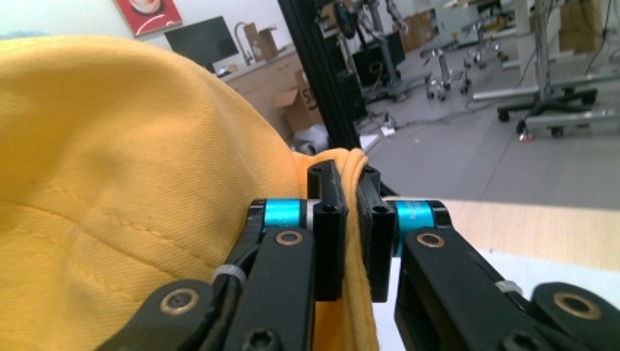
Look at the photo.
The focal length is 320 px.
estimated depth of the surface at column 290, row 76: 10.3 ft
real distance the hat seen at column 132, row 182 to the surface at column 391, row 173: 6.4 ft
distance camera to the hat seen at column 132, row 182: 0.3 ft
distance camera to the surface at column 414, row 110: 9.2 ft
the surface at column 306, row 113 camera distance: 9.2 ft
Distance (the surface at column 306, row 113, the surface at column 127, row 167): 9.1 ft
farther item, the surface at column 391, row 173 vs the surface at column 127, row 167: the surface at column 391, row 173
